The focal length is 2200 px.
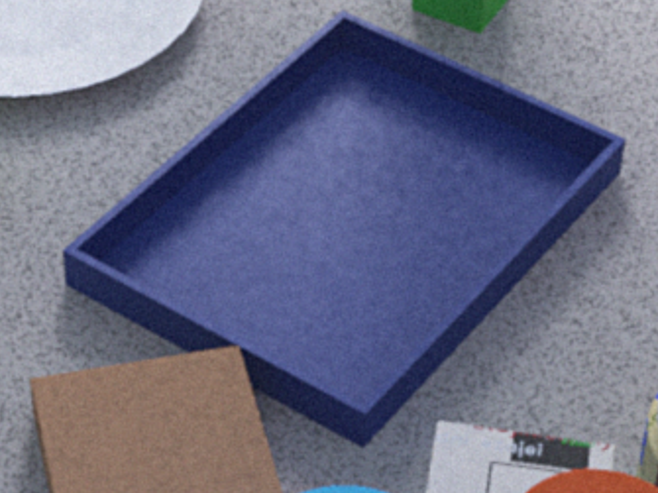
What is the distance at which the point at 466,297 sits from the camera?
1.14 m

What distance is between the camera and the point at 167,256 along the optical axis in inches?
46.57

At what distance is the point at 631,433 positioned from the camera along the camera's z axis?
1105mm

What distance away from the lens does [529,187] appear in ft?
4.04

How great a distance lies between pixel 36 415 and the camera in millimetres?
1073

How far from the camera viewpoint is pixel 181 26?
51.48 inches

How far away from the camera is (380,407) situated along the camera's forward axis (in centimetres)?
108.7

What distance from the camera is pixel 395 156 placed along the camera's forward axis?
1.25 meters
